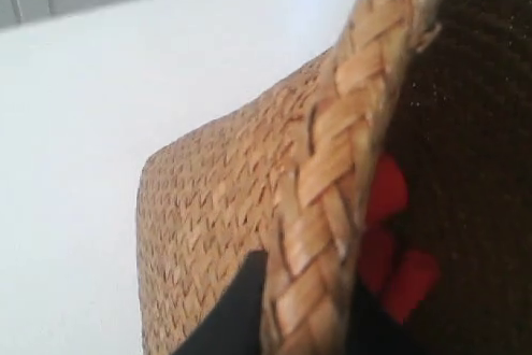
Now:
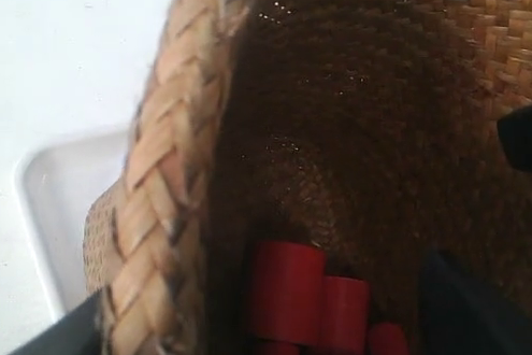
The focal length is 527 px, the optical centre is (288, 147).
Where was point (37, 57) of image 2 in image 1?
[271, 69]
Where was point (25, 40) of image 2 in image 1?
[263, 61]
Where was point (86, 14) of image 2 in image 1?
[290, 40]
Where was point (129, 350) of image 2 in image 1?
on the gripper
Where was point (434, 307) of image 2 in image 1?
on the gripper
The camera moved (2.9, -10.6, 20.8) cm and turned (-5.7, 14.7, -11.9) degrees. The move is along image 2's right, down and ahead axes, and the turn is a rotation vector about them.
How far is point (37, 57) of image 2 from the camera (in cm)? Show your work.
Match in image 1: (271, 69)
Lens distortion: small
Corrected for the turn = (271, 69) rotated by (5.7, -14.7, 11.9) degrees = (154, -6)
Parallax in x = 154 - 37 = 117 px
Pixels from centre = 154 - 288 = -134 px
Depth = (focal length * move right - pixels from centre * move ahead) / parallax = (527 * 2.9 - (-134) * 20.8) / 117 = (1528.3 - (-2787.2)) / 117 = 4315.5 / 117 = 36.9 cm
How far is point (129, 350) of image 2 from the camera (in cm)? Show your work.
Match in image 1: it moves with the camera, so can't triangulate
Depth by eye ≈ 6.1 cm
